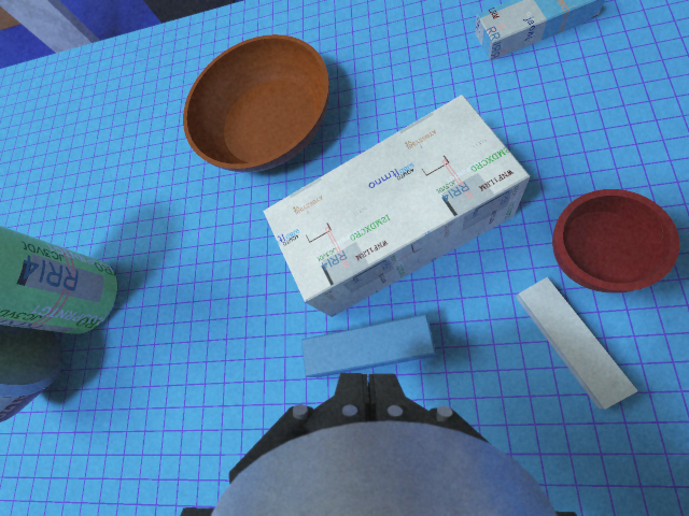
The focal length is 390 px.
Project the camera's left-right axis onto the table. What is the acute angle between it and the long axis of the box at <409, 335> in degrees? 9 degrees
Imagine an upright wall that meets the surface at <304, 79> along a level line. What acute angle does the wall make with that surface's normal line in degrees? 47 degrees
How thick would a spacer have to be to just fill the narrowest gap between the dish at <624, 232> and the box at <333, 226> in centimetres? 2.0 cm
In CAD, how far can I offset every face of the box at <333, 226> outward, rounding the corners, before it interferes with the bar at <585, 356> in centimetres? 3.9 cm
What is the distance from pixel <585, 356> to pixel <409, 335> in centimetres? 8.3 cm
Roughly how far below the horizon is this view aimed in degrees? 68 degrees
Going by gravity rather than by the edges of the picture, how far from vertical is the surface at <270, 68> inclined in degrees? 40 degrees
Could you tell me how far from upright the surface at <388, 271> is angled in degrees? 0 degrees
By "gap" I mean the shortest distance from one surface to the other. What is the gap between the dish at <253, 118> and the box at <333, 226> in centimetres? 4.2 cm
